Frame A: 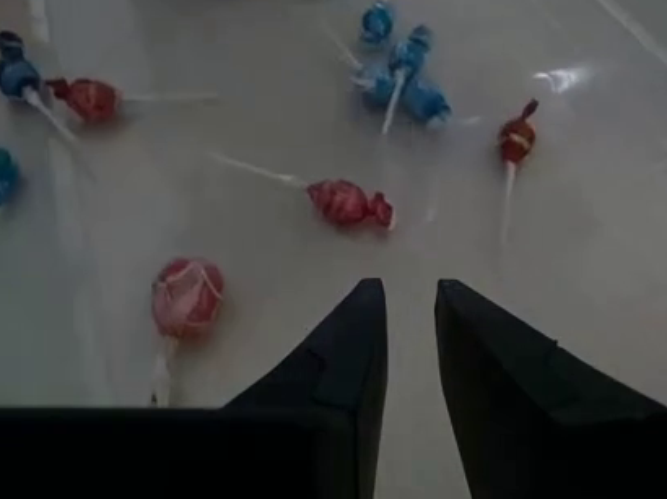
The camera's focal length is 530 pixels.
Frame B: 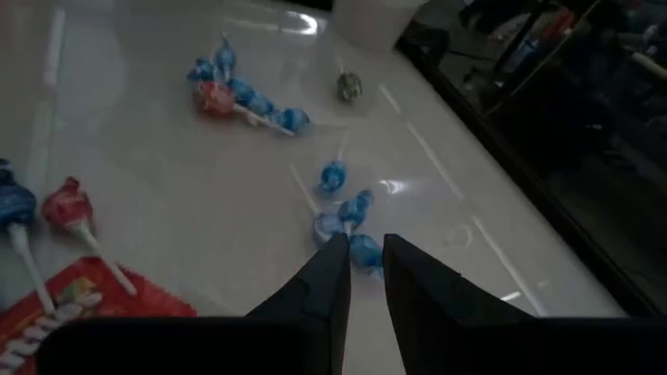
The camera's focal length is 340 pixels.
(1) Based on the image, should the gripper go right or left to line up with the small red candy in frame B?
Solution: left
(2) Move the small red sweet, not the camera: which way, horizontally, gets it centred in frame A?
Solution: left
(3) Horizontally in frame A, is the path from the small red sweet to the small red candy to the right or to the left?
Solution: left
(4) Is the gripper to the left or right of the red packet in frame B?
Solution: right
